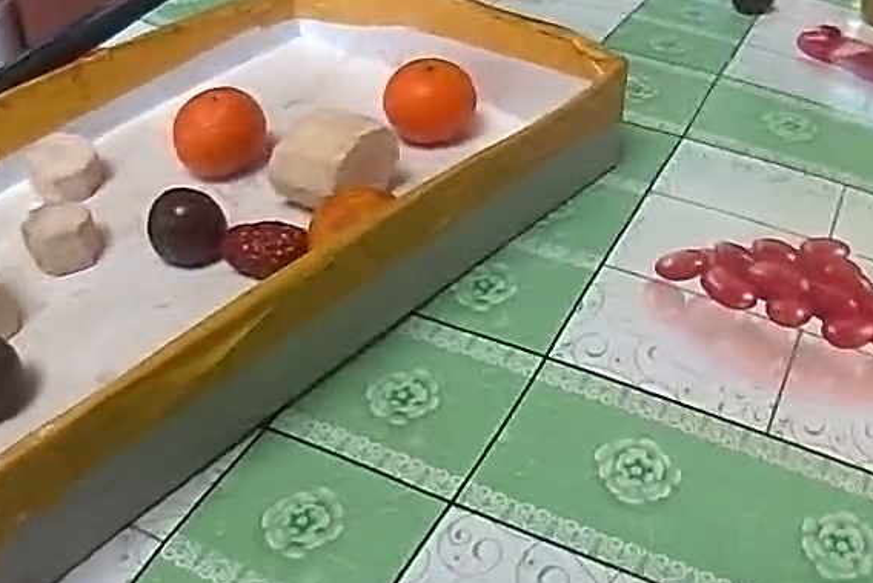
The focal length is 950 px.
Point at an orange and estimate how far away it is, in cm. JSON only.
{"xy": [428, 102], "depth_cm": 33.8}
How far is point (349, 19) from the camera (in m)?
0.393
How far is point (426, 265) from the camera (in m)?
0.276
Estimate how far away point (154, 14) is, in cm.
45.3
